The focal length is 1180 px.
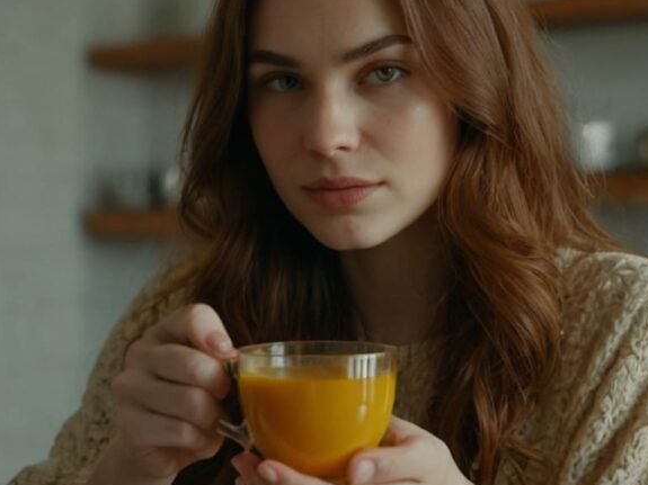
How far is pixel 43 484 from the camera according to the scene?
144 centimetres

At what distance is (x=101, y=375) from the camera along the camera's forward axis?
1589 mm

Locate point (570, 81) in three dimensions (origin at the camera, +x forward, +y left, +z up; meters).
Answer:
(3.11, -0.64, 0.42)

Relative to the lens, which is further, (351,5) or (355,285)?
(355,285)

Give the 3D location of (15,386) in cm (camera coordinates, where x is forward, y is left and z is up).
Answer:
(321, 85, -40)

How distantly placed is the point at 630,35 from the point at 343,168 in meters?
1.99

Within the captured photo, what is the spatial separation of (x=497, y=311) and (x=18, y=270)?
2.10m

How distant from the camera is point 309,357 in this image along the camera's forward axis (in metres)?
0.98

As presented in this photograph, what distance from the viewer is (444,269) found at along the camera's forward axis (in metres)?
1.53

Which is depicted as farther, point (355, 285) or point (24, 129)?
point (24, 129)

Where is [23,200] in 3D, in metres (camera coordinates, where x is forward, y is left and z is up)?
(3.21, 0.83, 0.11)

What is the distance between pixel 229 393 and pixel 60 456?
0.48 metres

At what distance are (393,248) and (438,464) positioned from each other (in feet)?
1.99

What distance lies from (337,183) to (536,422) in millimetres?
360

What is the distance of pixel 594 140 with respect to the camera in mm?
2909

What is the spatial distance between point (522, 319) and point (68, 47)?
234cm

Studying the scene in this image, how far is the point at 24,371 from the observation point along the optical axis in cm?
325

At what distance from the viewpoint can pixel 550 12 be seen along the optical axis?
9.64ft

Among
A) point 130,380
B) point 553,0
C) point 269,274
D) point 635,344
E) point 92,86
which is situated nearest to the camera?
point 130,380

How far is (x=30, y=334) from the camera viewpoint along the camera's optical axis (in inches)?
129

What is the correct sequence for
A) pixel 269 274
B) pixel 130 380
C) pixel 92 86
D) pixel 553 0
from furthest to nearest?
pixel 92 86
pixel 553 0
pixel 269 274
pixel 130 380

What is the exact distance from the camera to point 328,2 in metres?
1.33
